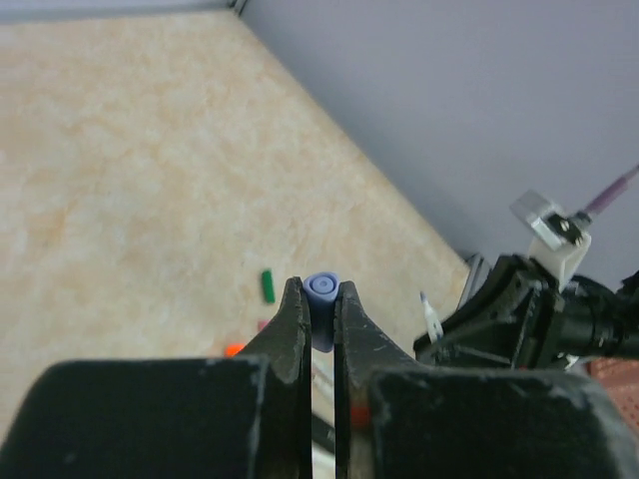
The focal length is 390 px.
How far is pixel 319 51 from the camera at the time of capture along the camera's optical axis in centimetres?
77.7

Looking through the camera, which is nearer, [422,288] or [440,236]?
[422,288]

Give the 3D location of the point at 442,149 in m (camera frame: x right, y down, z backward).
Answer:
(0.230, -0.177, -0.759)

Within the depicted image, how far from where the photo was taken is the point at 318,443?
0.408 meters

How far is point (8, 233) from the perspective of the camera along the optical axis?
1.149ft

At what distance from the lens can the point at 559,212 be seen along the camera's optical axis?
0.296 m

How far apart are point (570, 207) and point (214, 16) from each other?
0.744 m

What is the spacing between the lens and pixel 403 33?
0.691m

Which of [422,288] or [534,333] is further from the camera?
[422,288]

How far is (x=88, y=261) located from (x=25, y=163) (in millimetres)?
123

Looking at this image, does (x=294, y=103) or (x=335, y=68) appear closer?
(x=294, y=103)

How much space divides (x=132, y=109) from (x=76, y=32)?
133 millimetres

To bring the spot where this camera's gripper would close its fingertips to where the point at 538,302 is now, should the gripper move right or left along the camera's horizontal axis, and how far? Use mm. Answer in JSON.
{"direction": "right", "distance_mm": 169}

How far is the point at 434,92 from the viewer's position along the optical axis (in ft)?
2.346

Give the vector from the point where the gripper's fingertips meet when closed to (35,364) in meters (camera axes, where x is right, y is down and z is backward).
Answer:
(-0.237, 0.083, -0.165)

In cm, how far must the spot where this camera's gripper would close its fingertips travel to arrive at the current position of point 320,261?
41.0

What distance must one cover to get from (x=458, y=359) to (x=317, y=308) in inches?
10.95

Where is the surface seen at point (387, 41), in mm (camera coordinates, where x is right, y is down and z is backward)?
(116, -364, -709)

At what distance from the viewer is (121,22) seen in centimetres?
57.0

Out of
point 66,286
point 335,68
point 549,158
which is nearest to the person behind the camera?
point 66,286

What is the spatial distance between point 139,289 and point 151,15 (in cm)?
48.1

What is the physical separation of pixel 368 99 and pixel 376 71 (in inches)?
2.16

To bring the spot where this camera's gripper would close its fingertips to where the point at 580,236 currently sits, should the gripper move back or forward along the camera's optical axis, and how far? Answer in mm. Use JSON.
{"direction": "forward", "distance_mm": 145}

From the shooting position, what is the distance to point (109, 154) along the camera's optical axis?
0.449 metres

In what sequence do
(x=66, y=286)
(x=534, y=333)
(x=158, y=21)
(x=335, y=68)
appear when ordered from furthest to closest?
1. (x=335, y=68)
2. (x=158, y=21)
3. (x=66, y=286)
4. (x=534, y=333)

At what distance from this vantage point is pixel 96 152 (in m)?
0.441

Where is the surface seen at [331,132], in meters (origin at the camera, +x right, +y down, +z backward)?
(0.014, -0.208, -0.751)
